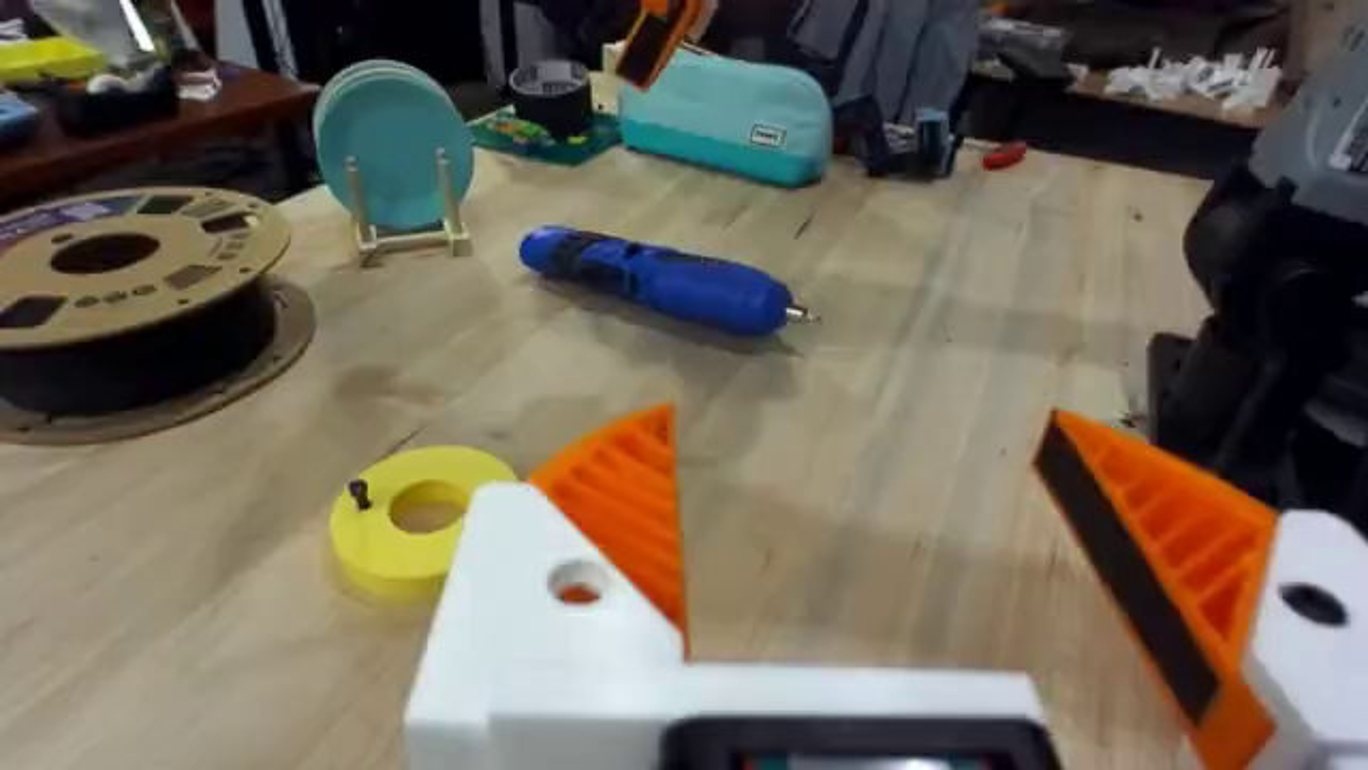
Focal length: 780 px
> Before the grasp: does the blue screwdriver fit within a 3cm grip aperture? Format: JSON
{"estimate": false}
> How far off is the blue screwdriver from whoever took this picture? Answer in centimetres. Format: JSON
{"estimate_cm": 51.2}
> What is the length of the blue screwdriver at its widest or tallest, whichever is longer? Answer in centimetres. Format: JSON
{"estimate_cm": 22.1}
